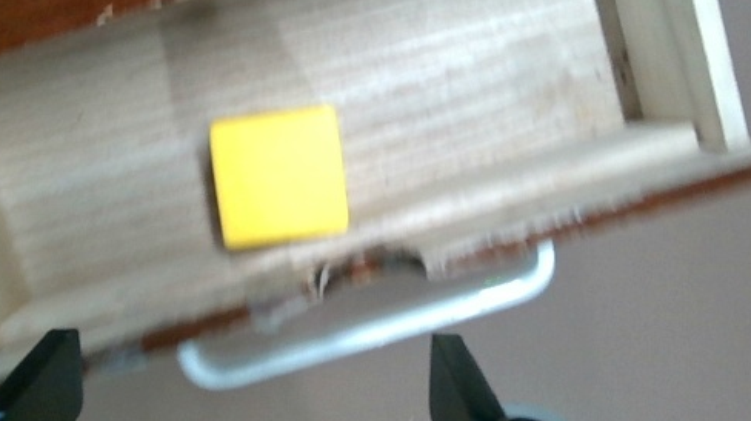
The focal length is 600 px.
1. After mirroring the image top-to-bottom, which would appear higher, the white handle or the yellow block at [277, 166]?
the white handle
2. Were the white handle exchanged with an item placed at the very middle of the picture, in which direction, left or right, would the item be carried?
left
3. If someone accidentally deleted half the image and the white handle survived, which half went, left or right?
right
